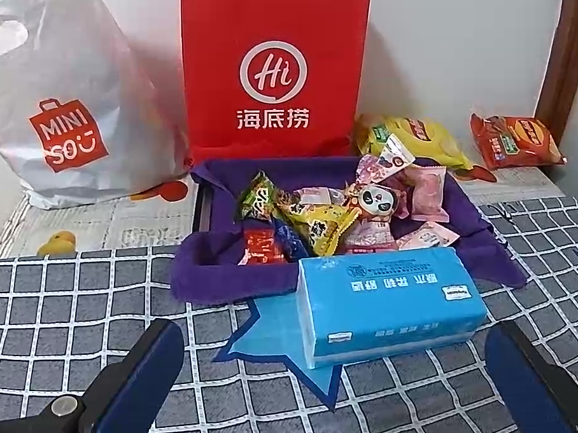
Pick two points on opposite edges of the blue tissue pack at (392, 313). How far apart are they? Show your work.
Actual span ≈ 9.2 cm
Edges: (383, 252), (399, 353)
Span in pixels = √((399 - 383)² + (353 - 252)²) = 102 px
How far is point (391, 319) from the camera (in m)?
0.304
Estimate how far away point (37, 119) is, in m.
0.367
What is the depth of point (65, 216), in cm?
43.8
